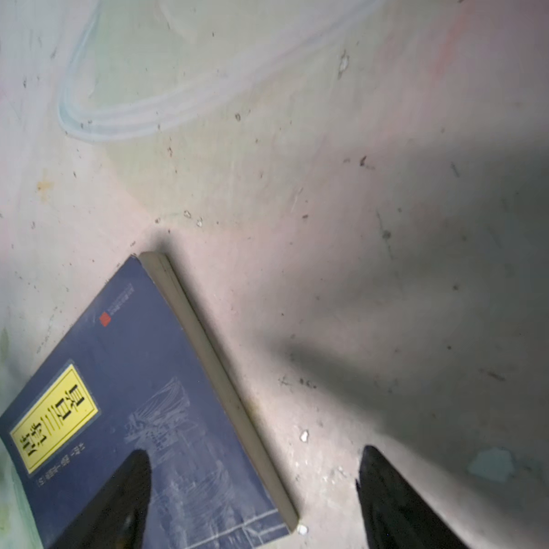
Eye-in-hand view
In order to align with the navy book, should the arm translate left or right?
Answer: left
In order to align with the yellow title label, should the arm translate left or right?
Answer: left
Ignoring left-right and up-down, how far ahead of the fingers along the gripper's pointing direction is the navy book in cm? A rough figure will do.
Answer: 5
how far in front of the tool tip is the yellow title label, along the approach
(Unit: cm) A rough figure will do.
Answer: 7
